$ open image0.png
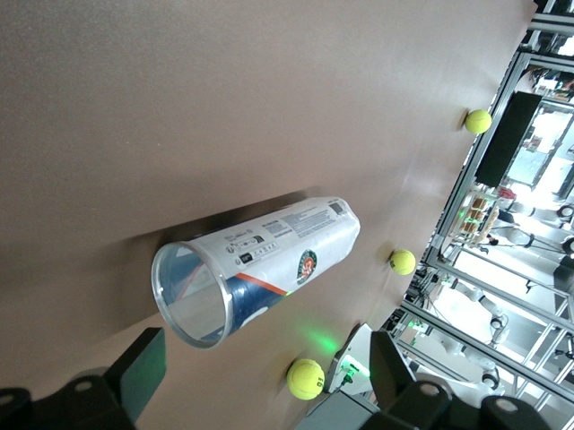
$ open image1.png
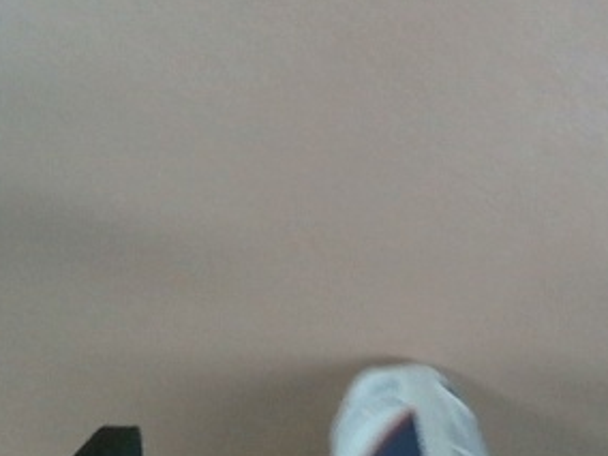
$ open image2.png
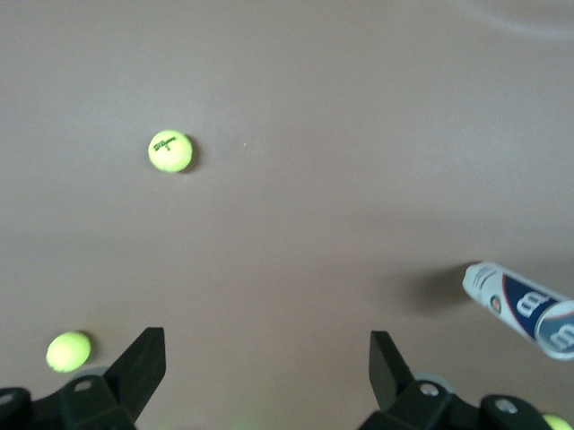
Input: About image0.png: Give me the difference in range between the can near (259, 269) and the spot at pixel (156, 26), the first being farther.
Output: 7.1 centimetres
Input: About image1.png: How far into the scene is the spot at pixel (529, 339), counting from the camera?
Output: 46.4 centimetres
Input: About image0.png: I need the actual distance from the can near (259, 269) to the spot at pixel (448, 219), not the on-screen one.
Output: 205.6 centimetres
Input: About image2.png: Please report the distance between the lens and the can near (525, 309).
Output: 47.0 centimetres
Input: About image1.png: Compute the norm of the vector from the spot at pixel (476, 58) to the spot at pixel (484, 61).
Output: 0.5 centimetres
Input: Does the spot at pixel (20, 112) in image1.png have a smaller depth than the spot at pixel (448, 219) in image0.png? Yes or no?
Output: Yes
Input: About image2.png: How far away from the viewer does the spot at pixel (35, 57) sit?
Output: 59.4 centimetres
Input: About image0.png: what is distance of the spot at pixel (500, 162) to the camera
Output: 187.6 centimetres
